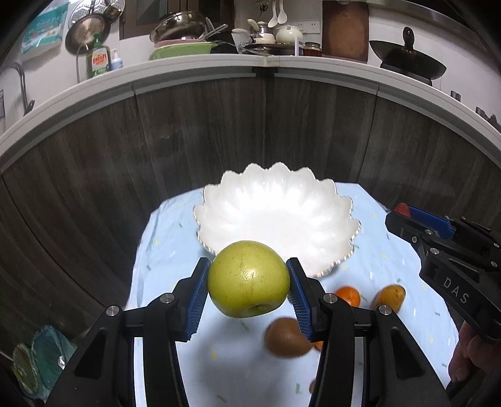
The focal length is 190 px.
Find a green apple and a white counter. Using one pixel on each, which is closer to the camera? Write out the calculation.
Green apple: at (248, 279), depth ~ 9.0 cm
White counter: at (199, 67), depth ~ 37.3 cm
Depths: 9.0 < 37.3
Closer: green apple
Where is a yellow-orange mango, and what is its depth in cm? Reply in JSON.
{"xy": [389, 296], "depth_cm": 21.1}
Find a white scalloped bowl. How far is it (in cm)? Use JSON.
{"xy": [331, 250], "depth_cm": 29.9}
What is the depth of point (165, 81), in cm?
35.1
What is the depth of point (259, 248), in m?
0.105
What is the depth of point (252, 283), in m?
0.089
